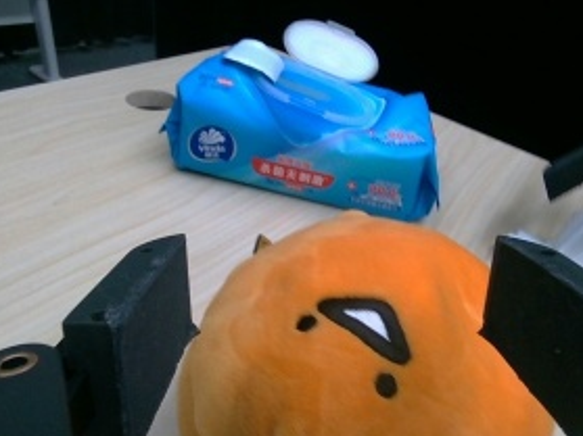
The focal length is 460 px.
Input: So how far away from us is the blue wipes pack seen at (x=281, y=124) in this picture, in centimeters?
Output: 31.7cm from the camera.
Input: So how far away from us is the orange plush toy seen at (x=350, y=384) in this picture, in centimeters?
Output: 11.3cm from the camera.
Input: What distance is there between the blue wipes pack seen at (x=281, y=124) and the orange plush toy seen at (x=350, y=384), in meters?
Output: About 0.235m apart.
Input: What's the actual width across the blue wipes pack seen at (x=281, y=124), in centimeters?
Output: I'd estimate 18.6cm.
